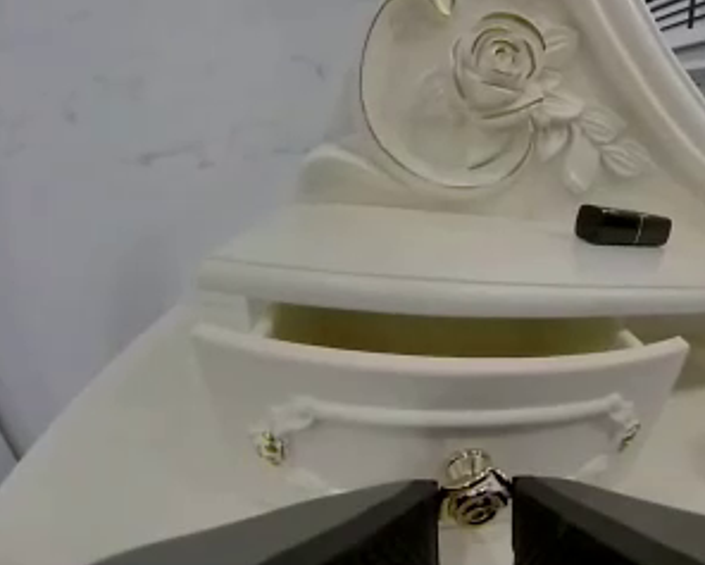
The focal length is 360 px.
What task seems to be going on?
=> The gripper is opening or closing a drawer by its knob.
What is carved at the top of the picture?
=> a rose with leaves
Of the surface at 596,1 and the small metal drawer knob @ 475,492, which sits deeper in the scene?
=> The surface at 596,1.
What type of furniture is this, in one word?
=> Dresser
